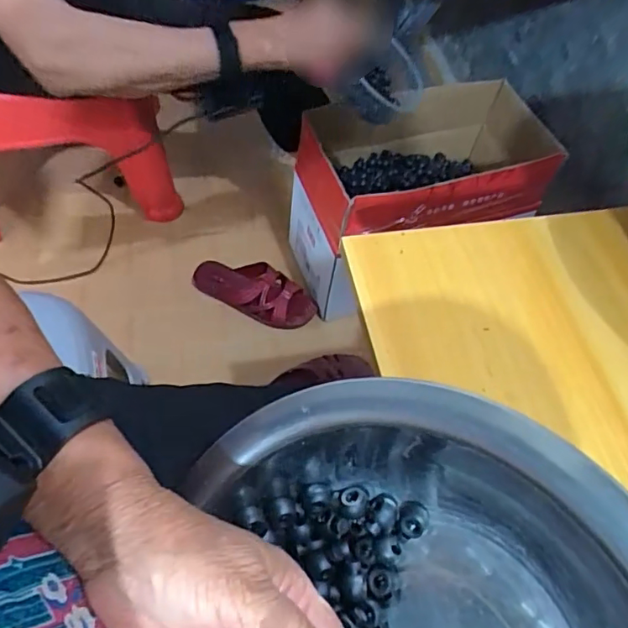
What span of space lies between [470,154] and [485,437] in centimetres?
90.8

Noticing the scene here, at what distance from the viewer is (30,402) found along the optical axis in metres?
0.241

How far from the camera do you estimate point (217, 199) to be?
112.5 cm

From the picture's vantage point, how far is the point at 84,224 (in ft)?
3.398

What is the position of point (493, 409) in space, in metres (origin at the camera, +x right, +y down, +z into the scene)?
(0.079, 0.042, 0.230)

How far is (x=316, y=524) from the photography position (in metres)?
0.324

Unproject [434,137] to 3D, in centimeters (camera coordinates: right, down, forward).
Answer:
(22.6, -33.1, 98.0)

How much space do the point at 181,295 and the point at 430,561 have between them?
0.750 m

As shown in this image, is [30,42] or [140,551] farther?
[30,42]

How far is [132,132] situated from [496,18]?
92.5 centimetres

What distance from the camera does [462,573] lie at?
297 millimetres

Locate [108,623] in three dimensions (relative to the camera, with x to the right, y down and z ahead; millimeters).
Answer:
(-93, 140, 236)

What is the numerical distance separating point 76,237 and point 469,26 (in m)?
1.063

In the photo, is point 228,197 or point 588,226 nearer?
point 588,226

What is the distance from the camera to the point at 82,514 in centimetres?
23.4

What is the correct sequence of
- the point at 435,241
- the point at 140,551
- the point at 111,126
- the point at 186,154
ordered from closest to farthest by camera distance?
the point at 140,551 < the point at 435,241 < the point at 111,126 < the point at 186,154

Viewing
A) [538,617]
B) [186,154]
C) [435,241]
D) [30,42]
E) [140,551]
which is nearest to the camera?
[140,551]

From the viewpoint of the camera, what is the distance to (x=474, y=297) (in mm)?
408

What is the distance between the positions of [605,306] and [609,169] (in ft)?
1.756

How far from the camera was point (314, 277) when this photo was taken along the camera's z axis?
0.947 meters

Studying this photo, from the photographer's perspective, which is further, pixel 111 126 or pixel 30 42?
pixel 111 126

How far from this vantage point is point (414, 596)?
0.307m

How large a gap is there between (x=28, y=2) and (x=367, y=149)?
0.582m
